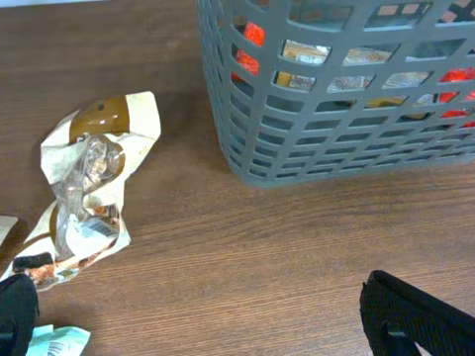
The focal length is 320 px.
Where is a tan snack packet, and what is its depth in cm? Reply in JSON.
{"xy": [101, 139], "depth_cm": 31.8}
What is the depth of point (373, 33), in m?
0.147
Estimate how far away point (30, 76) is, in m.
0.429
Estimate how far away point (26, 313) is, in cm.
7.7
